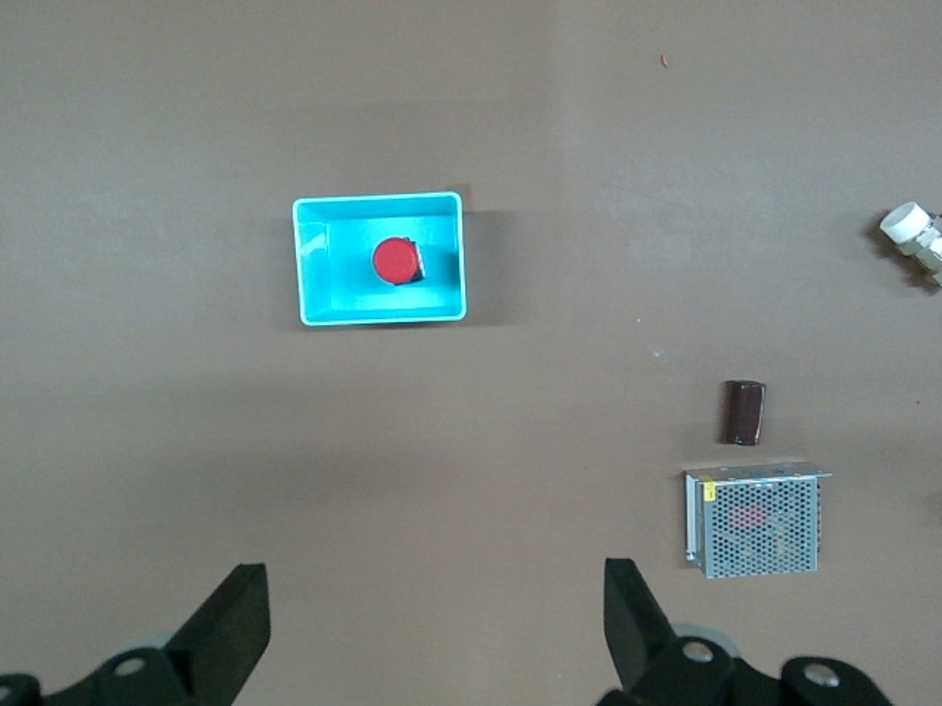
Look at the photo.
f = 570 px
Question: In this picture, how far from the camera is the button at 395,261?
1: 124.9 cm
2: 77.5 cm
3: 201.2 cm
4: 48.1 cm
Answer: 4

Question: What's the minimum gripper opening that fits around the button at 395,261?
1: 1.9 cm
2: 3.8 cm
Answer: 2

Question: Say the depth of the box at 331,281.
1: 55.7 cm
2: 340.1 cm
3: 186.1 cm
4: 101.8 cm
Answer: 1

